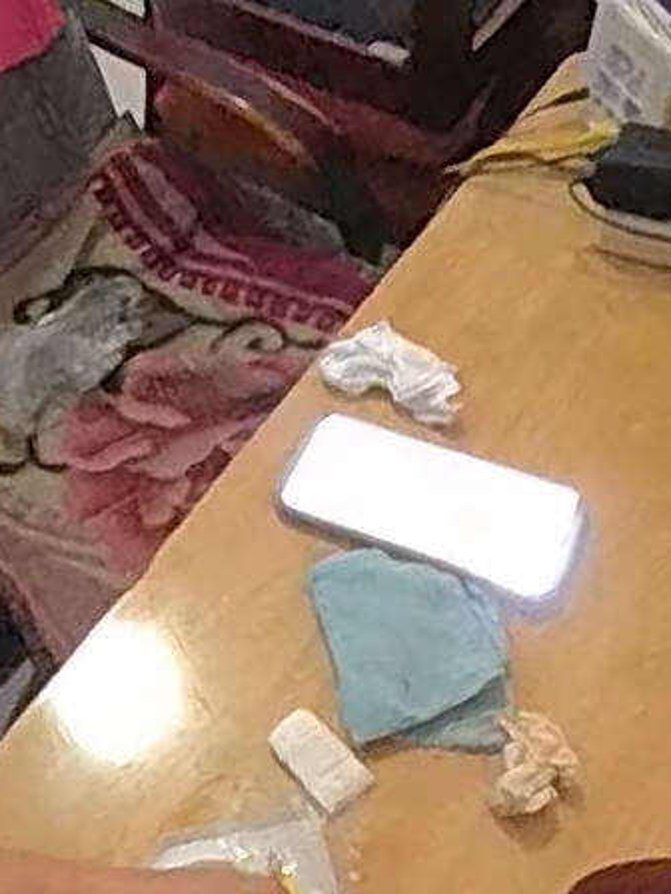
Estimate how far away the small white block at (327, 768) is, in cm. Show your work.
Endpoints: (283, 718), (353, 802)
Actual span ≈ 5.6 cm
Span in pixels = sqrt((353 - 283)^2 + (802 - 718)^2) = 109 px
Focal length ≈ 1290 px
Depth = focal length * actual span / span in pixels = 1290 * 5.6 / 109 = 66.3 cm
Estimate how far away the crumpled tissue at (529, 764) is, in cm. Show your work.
Endpoints: (528, 710), (528, 815)
Actual span ≈ 5.4 cm
Span in pixels = 815 - 710 = 105 px
Depth = focal length * actual span / span in pixels = 1290 * 5.4 / 105 = 66.3 cm
